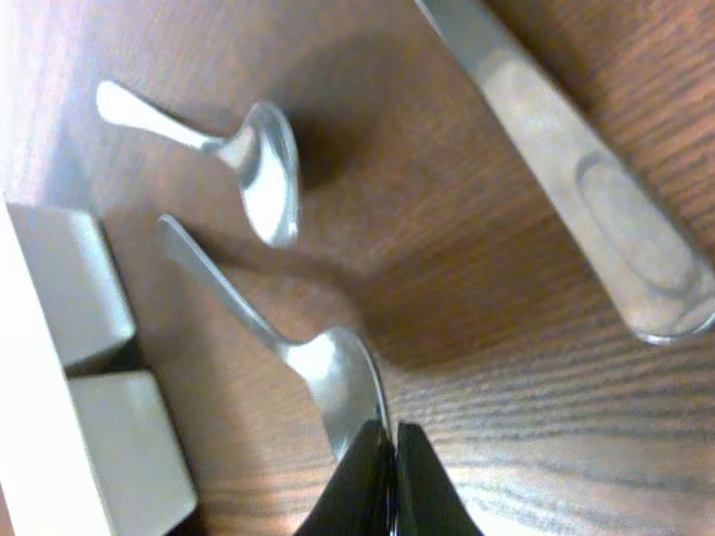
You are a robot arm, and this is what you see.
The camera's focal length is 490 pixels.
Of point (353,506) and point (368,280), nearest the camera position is point (353,506).
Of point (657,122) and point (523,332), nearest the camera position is point (657,122).
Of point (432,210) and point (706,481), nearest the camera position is point (706,481).
